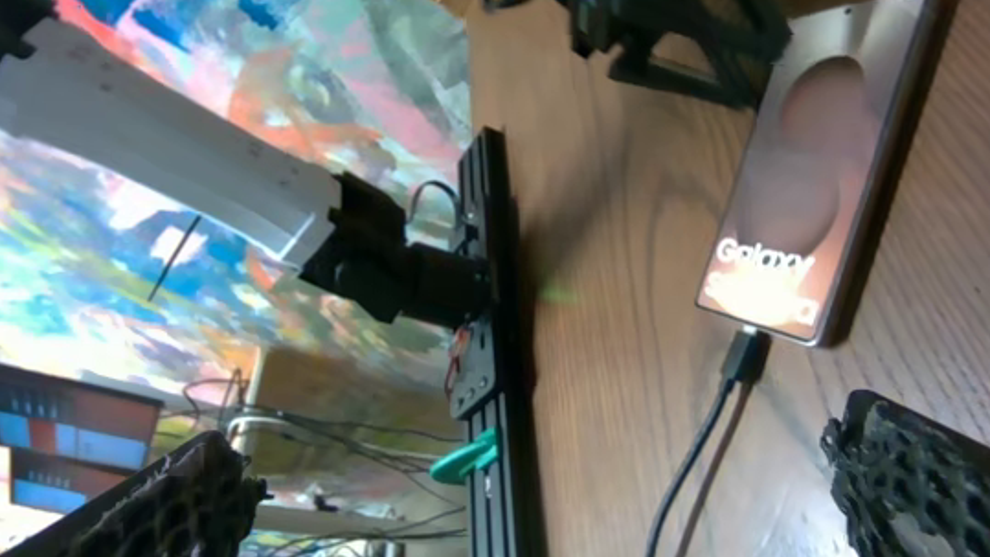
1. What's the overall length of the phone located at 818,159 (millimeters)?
157 millimeters
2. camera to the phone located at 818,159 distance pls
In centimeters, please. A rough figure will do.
27 centimeters
